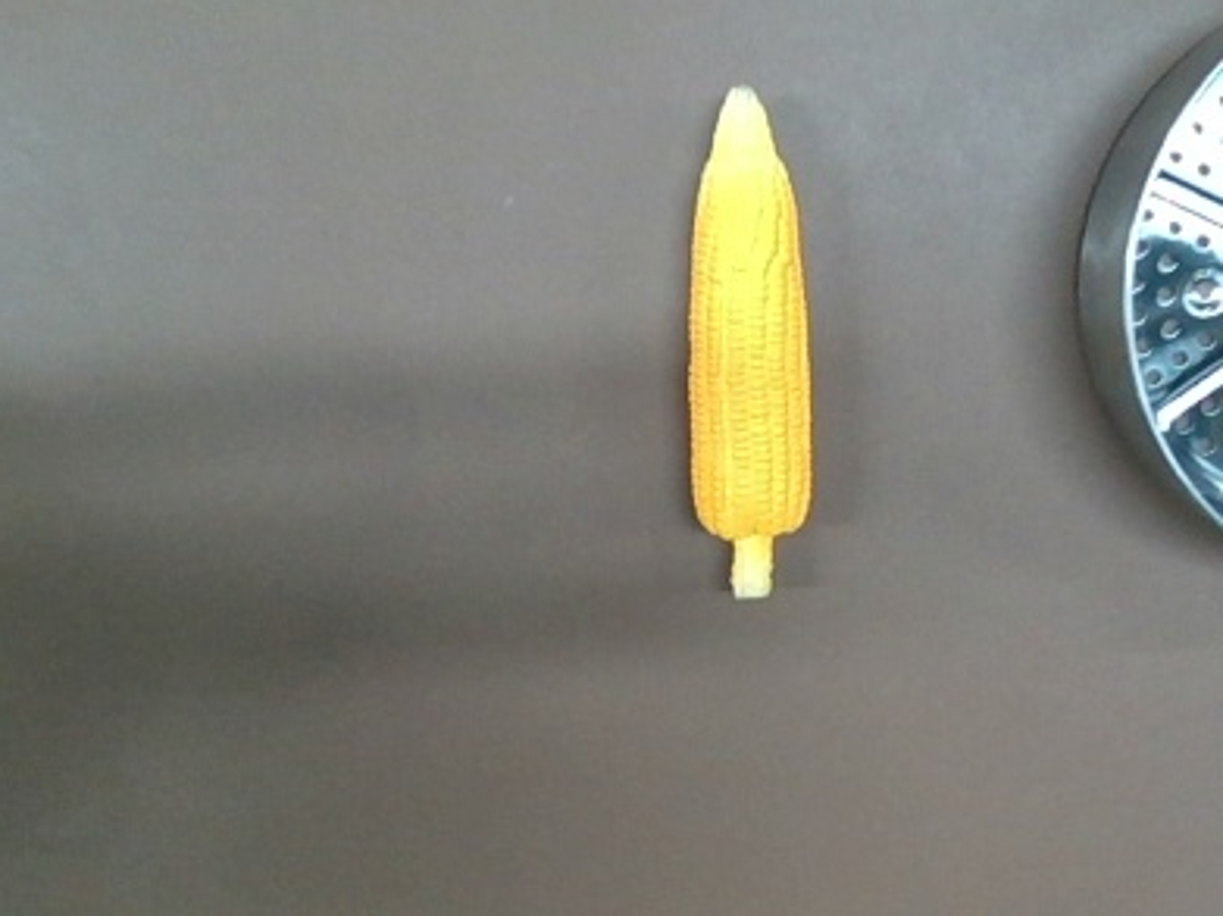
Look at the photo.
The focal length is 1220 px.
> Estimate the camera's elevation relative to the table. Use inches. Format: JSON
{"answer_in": 20.8}
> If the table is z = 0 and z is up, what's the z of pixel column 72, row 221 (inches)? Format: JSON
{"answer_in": 0.0}
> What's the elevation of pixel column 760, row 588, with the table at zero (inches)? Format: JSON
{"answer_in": 0.7}
